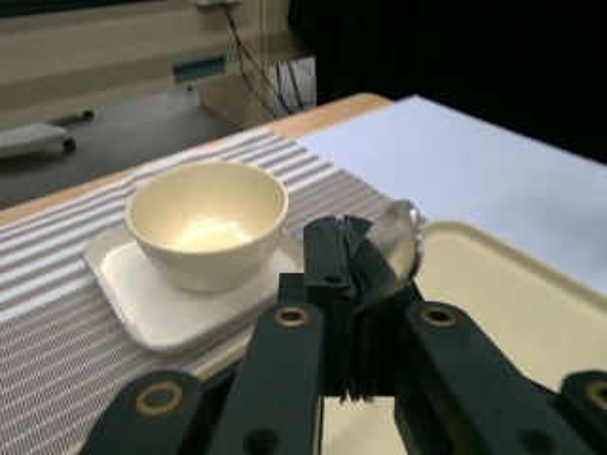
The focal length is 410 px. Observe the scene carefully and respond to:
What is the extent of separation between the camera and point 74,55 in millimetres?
1244

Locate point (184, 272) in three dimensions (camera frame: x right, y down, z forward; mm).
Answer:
(-82, 31, 282)

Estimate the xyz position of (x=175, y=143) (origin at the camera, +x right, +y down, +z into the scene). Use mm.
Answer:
(-575, -379, 1837)

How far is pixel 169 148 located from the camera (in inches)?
70.62

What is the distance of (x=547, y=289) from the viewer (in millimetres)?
338

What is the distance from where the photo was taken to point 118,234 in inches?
14.32

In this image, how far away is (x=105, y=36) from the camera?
126.8 centimetres

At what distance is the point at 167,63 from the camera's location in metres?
1.434

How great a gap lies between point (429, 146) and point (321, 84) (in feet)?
3.840

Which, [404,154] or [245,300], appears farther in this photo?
[404,154]

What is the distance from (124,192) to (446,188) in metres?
0.353

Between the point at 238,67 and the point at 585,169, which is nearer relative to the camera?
the point at 585,169

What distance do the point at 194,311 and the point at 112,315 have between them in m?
0.062

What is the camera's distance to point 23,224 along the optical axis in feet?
1.308

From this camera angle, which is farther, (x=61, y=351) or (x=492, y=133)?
(x=492, y=133)

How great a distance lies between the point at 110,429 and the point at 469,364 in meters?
0.050

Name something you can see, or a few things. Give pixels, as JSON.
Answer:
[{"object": "metal spoon", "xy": [391, 249]}]

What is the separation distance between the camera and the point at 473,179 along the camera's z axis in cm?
47.7
